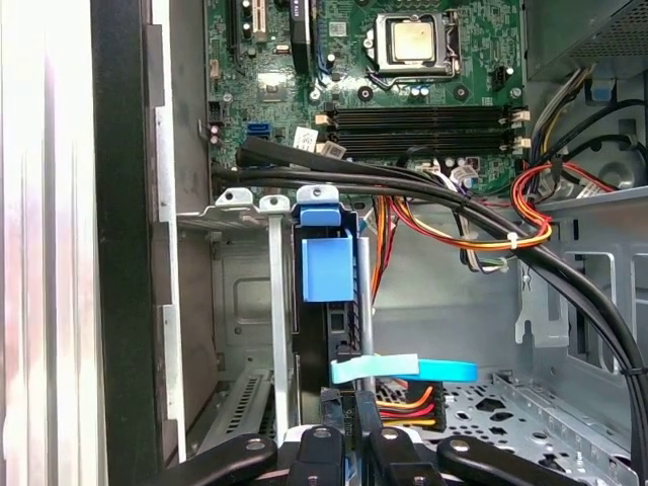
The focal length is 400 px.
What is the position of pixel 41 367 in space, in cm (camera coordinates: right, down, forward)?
(-22.8, 9.6, 31.8)

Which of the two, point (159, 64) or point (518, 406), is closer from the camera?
point (159, 64)

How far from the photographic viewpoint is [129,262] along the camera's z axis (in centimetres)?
14.7

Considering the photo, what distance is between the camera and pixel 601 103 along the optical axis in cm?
32.2

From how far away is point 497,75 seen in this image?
30.3 cm

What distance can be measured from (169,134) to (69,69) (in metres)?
0.240

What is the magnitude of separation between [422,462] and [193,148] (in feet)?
0.783

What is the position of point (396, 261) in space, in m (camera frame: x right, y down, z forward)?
(0.059, 0.011, 0.327)

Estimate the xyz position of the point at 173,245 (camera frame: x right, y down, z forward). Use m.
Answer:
(-0.059, -0.001, 0.155)

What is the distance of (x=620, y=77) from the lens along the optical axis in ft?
1.052

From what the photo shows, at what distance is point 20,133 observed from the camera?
0.316 metres

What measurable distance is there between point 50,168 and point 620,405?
430mm

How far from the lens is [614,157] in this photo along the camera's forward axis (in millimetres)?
326

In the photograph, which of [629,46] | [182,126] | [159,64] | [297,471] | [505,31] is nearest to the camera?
[297,471]

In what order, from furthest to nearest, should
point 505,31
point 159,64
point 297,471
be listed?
point 505,31 > point 159,64 > point 297,471

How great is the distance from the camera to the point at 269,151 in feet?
0.798

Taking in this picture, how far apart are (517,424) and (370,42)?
0.946 ft

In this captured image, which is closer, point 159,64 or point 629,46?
point 159,64

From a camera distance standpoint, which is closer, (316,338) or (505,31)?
(316,338)

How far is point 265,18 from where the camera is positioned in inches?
11.91

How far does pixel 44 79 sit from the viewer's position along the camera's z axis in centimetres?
31.7

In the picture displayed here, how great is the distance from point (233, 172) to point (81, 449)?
0.849 ft

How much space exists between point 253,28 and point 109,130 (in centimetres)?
19.4
